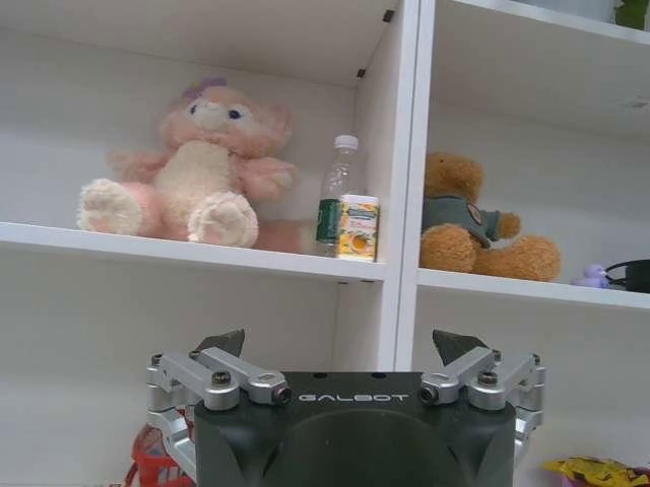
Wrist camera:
**Question:** Note to self: check how much farther pixel (57, 261) is from the camera than pixel (528, 297).
**Answer:** Approx. 12.5 cm.

**Question:** What distance separates pixel (526, 37) from pixel (643, 122)?
**Answer:** Approx. 36.6 cm.

**Question:** What is the distance between the camera and pixel (86, 28)?
**Answer:** Approx. 59.2 cm.

**Question:** What's the range from the camera to pixel (643, 122)?
**Answer:** Approx. 71.0 cm.

**Question:** From where this photo was taken, how far away is pixel (345, 290)?
**Answer:** Approx. 60.7 cm.

**Question:** Under 100 cm from the camera, pixel (526, 37)?
**Answer:** Yes.

